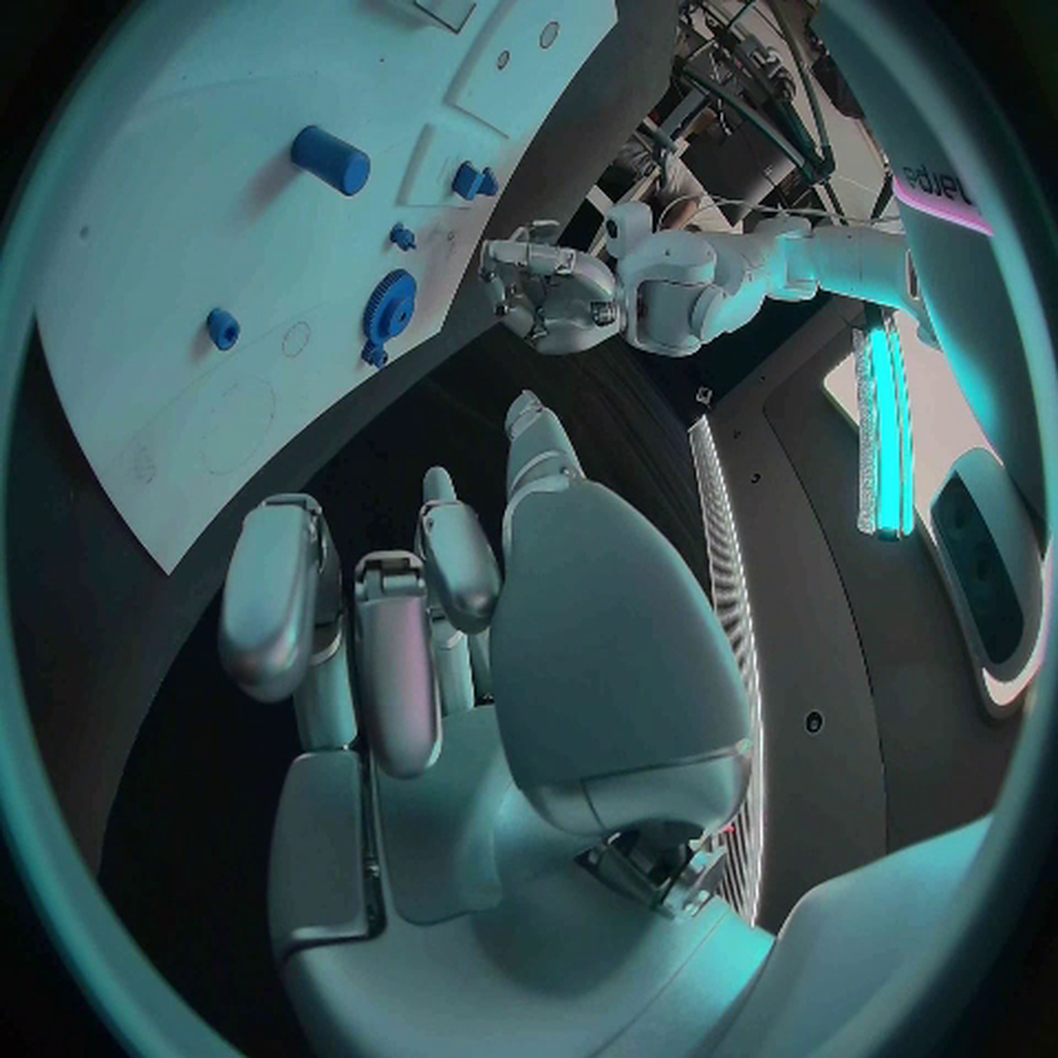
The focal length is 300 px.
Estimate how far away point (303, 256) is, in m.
0.12
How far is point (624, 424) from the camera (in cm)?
165.6
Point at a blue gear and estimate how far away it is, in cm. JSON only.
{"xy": [386, 314], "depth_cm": 22.2}
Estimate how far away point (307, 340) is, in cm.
16.7
